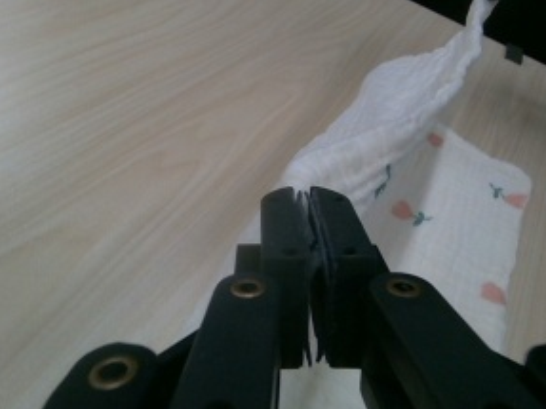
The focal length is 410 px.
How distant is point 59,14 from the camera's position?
32.6 centimetres

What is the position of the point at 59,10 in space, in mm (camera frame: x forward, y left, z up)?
(330, 175, 160)

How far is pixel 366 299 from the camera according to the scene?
7.5 centimetres

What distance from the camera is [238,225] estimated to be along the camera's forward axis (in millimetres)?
236

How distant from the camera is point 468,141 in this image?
35.0cm

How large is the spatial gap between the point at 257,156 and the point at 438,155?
150 mm

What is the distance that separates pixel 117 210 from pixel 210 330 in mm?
178

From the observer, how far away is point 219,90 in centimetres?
31.2

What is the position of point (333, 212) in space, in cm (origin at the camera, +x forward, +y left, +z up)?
(9.5, -1.4, -0.2)

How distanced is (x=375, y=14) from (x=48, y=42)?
13.86 inches

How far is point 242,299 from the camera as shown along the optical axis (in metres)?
0.069

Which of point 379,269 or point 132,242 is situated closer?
point 379,269

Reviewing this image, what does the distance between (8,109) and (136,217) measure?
11.4cm

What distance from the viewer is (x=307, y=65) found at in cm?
36.6

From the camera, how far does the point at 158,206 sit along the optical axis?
231 mm

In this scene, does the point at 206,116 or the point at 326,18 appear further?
the point at 326,18

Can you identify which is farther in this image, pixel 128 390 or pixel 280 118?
pixel 280 118
